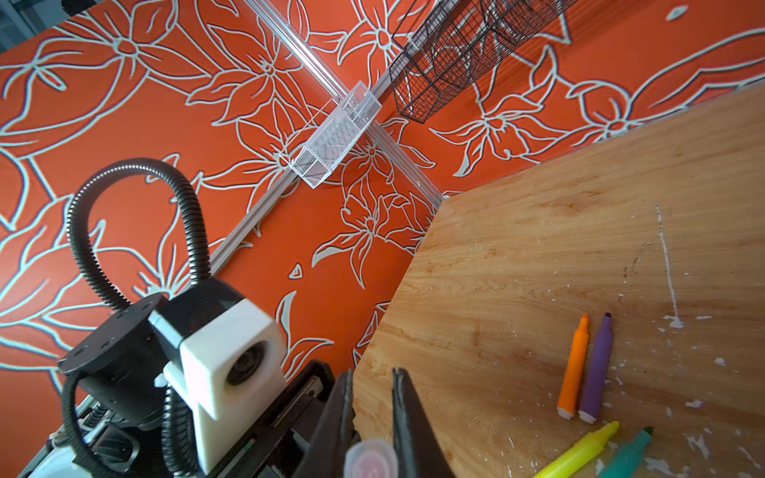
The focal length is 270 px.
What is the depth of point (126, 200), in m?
0.547
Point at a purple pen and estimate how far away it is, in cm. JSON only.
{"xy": [604, 339], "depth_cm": 31.5}
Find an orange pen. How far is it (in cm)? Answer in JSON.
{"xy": [569, 390], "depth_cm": 30.5}
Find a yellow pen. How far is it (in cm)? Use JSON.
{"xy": [591, 445], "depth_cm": 26.5}
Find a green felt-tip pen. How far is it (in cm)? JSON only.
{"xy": [628, 460], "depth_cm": 24.3}
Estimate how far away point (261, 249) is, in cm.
66.1
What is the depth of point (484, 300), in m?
0.502
